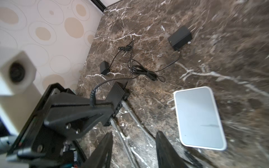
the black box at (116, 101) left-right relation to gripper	left
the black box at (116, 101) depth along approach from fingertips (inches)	7.6
